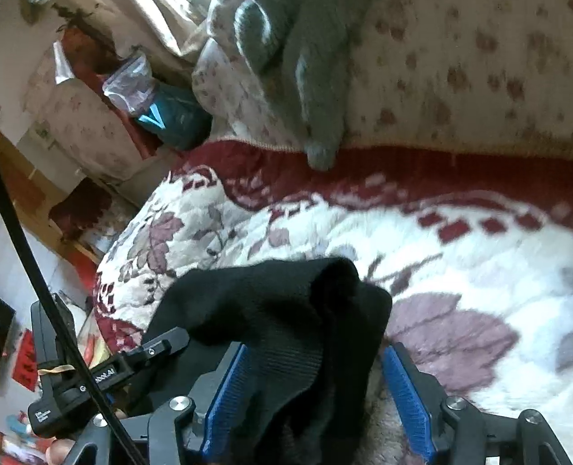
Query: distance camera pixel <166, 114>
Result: 85.7 cm.
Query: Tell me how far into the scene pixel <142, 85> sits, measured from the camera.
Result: 77.7 cm.
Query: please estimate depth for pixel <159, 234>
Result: 50.5 cm.
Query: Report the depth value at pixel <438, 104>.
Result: 26.7 cm.
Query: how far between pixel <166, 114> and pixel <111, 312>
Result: 69.8 cm.
